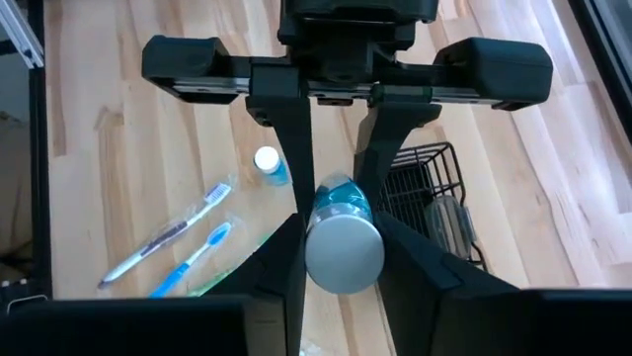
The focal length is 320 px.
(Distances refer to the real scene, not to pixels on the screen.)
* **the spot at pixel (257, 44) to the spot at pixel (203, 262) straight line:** 286 mm
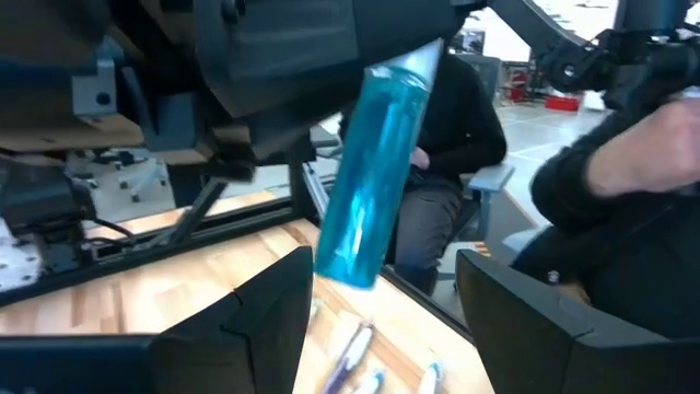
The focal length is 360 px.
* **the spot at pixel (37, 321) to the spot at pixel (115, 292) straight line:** 80 mm
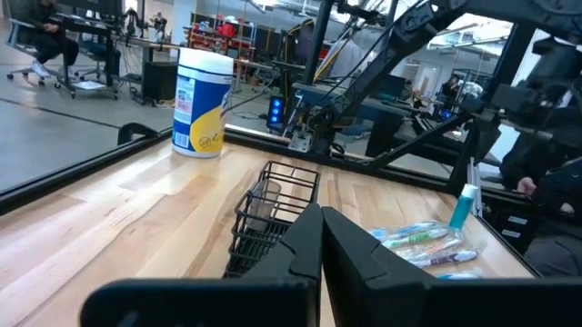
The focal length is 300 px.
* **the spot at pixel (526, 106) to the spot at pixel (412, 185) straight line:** 369 mm
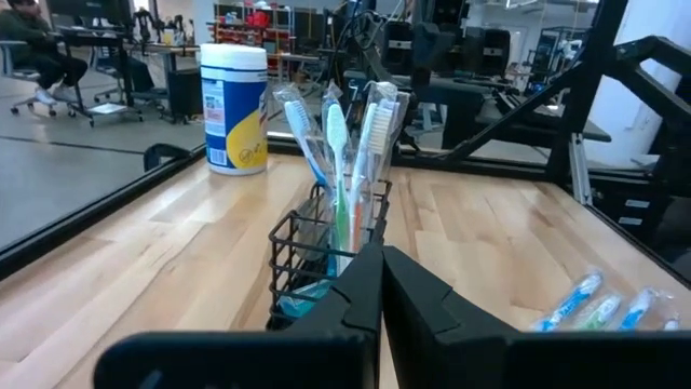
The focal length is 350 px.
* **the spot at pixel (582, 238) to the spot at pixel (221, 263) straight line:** 499 mm
